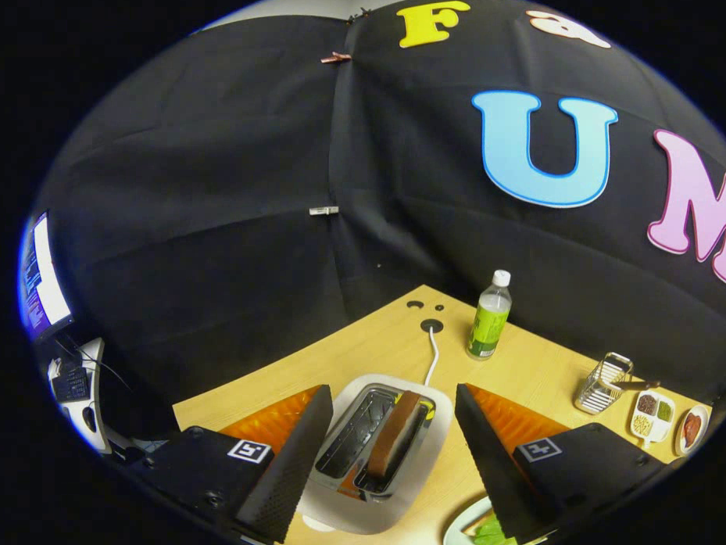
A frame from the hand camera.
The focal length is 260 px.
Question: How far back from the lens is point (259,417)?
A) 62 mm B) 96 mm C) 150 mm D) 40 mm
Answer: B

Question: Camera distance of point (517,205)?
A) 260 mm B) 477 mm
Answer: B

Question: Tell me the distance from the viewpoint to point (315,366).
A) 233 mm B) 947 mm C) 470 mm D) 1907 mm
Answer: C

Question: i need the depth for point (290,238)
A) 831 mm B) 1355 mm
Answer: A

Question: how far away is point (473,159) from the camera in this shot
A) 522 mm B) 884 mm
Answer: A

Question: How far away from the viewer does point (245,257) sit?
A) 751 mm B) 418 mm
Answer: A

